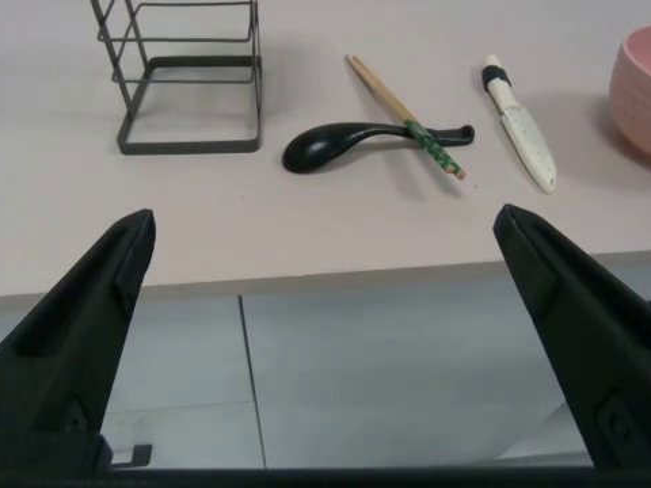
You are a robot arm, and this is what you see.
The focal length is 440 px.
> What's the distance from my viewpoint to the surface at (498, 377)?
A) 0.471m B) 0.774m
A) 0.471m
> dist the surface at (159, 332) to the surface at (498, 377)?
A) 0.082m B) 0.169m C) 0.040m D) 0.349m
D) 0.349m
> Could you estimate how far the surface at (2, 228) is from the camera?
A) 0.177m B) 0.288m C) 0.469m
B) 0.288m
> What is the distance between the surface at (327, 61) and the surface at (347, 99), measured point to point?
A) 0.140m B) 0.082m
B) 0.082m
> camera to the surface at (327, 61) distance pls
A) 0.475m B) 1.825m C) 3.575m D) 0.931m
A) 0.475m
